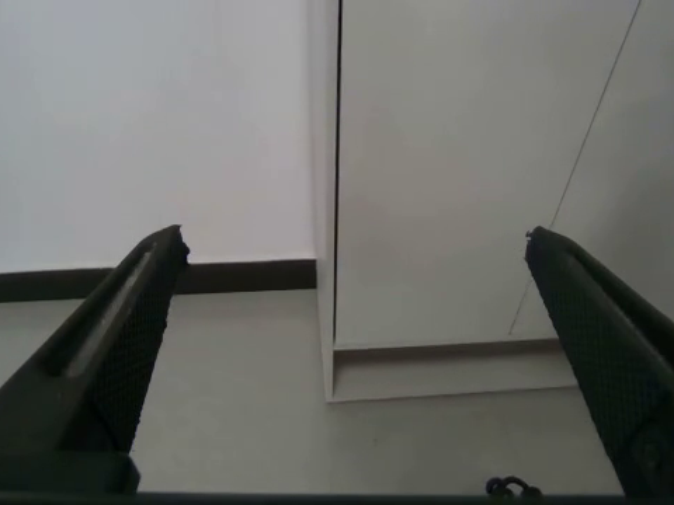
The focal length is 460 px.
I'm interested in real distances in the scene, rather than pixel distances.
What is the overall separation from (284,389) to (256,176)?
29.8 cm

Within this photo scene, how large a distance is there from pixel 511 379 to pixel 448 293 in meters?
0.230

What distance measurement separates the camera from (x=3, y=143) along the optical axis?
57.4 cm

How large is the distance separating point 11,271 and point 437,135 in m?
0.670

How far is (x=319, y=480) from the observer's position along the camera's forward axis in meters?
0.539

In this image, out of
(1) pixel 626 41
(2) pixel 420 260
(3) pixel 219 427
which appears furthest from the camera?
(3) pixel 219 427

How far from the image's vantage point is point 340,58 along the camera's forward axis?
33.2 centimetres

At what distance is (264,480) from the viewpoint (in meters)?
0.536

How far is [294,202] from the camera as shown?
0.666m

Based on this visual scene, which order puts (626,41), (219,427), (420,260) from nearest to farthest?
(626,41) → (420,260) → (219,427)

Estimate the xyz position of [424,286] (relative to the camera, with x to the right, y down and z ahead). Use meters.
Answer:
(0.092, 0.036, 0.487)

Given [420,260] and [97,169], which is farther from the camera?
[97,169]

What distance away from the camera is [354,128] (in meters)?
0.365

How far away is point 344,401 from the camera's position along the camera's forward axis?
0.613m

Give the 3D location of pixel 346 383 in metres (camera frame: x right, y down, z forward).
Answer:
(0.011, 0.177, 0.617)

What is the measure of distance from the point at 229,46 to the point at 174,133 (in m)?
0.133

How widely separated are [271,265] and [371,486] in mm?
346

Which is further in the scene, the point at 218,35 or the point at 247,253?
the point at 247,253

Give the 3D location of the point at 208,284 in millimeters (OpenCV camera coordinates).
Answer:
(-206, 50, 725)

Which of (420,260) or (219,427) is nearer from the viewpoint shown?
(420,260)

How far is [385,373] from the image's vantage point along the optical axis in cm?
63.0

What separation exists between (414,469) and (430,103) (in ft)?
1.402

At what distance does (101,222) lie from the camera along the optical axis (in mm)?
653
